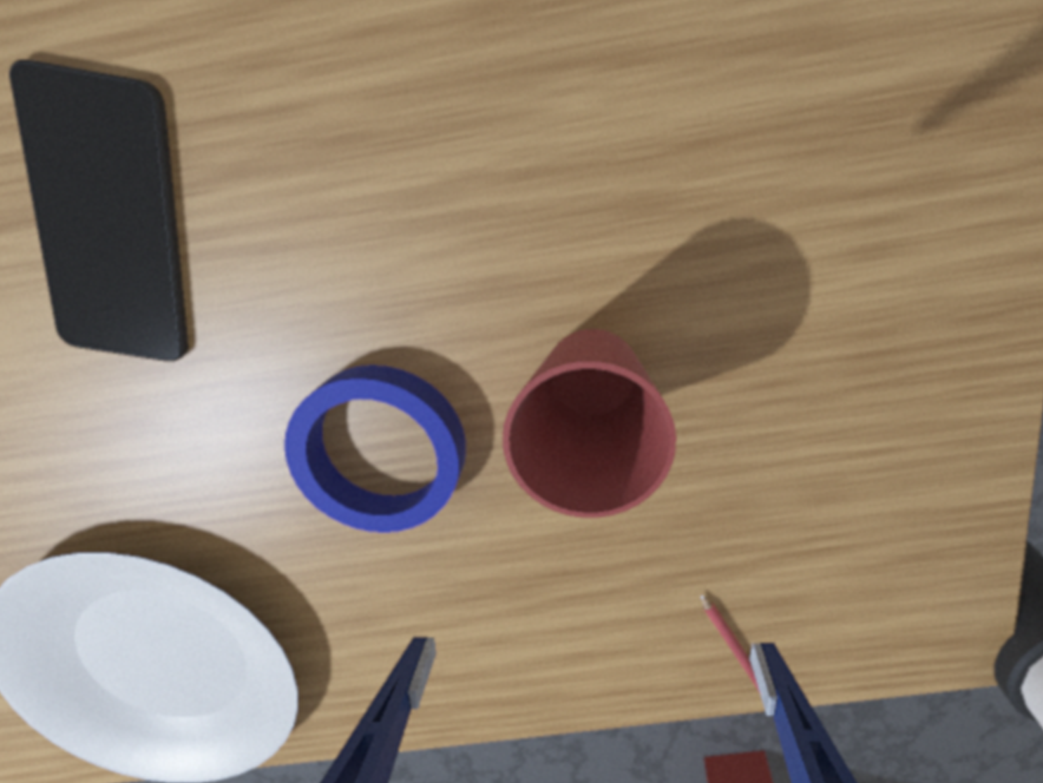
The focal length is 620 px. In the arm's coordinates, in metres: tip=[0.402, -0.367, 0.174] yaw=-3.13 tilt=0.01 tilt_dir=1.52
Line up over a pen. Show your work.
Pen: at (729, 639)
Going straight down, the gripper lands at: (598, 364)
Offset right in the image ≈ 0.096 m
Offset up in the image ≈ -0.199 m
Image right, in the arm's axes = (cos(yaw), sin(yaw)) = (cos(-3.13), sin(-3.13)) = (-1.000, -0.012)
Image up, in the arm's axes = (-sin(yaw), cos(yaw)) = (0.012, -1.000)
Move = offset right × image right + offset up × image up = 0.096 × (-1.000, -0.012) + (-0.199) × (0.012, -1.000) = (-0.098, 0.198) m
New position = tip + move = (0.402, -0.367) + (-0.098, 0.198) = (0.304, -0.169) m
Length of the move = √((-0.098)² + 0.198²) = 0.221 m
Lined up before the move (within 0.02 m)? 0.221 ≥ 0.02, so no
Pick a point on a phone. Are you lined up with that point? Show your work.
Phone: at (103, 207)
Going straight down, the gripper lands at: (598, 364)
Offset right in the image ≈ -0.257 m
Offset up in the image ≈ 0.082 m
Image right, in the arm's axes = (cos(yaw), sin(yaw)) = (cos(-3.13), sin(-3.13)) = (-1.000, -0.012)
Image up, in the arm's axes = (-sin(yaw), cos(yaw)) = (0.012, -1.000)
Move = offset right × image right + offset up × image up = -0.257 × (-1.000, -0.012) + 0.082 × (0.012, -1.000) = (0.258, -0.079) m
New position = tip + move = (0.402, -0.367) + (0.258, -0.079) = (0.660, -0.446) m
Length of the move = √(0.258² + (-0.079)²) = 0.270 m
Lined up (within 0.02 m)? 0.270 ≥ 0.02, so no
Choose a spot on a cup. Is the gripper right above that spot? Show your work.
Cup: at (589, 429)
Going straight down, the gripper lands at: (598, 364)
Offset right in the image ≈ -0.004 m
Offset up in the image ≈ -0.034 m
Image right, in the arm's axes = (cos(yaw), sin(yaw)) = (cos(-3.13), sin(-3.13)) = (-1.000, -0.012)
Image up, in the arm's axes = (-sin(yaw), cos(yaw)) = (0.012, -1.000)
Move = offset right × image right + offset up × image up = -0.004 × (-1.000, -0.012) + (-0.034) × (0.012, -1.000) = (0.004, 0.034) m
New position = tip + move = (0.402, -0.367) + (0.004, 0.034) = (0.406, -0.333) m
Length of the move = √(0.004² + 0.034²) = 0.034 m
Lined up (within 0.02 m)? 0.034 ≥ 0.02, so no
